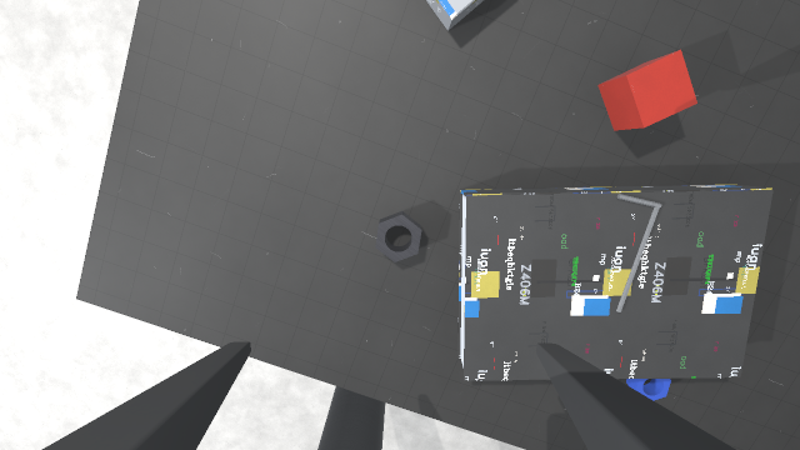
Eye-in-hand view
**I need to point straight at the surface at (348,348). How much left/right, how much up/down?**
Left 1.6 in / down 4.0 in

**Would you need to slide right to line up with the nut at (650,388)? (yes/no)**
Yes

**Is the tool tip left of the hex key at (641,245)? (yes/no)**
Yes

